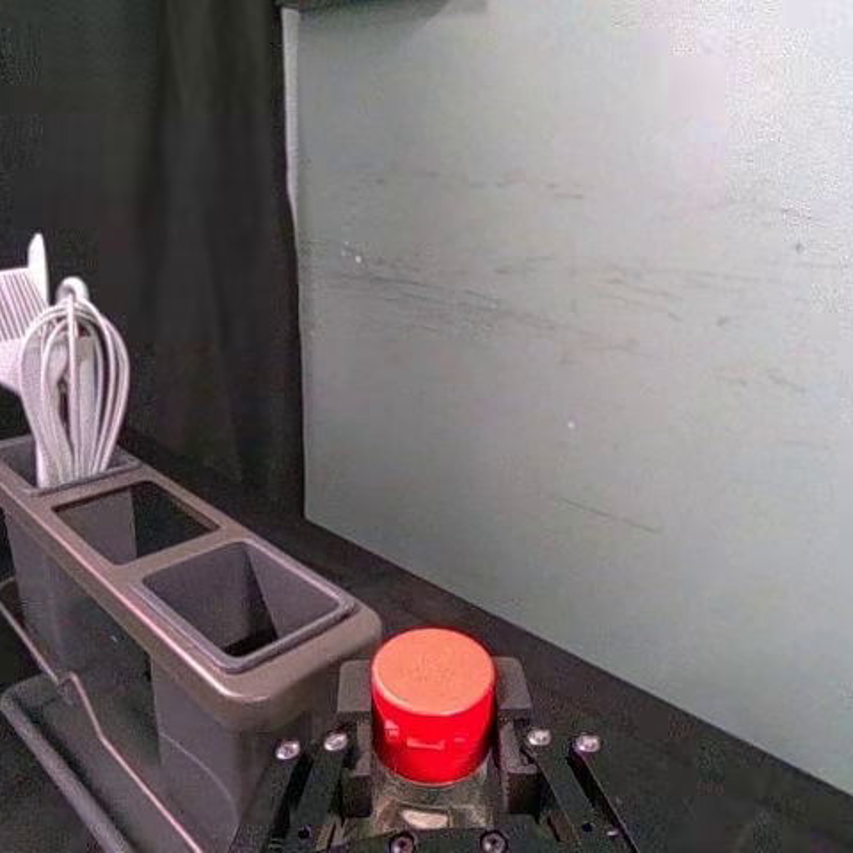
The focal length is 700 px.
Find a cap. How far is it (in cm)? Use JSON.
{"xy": [436, 695], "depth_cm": 13.8}
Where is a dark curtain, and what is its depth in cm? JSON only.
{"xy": [47, 143], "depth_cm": 78.9}
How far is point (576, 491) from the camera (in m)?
0.775
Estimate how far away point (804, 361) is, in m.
0.595
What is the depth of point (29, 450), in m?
0.352
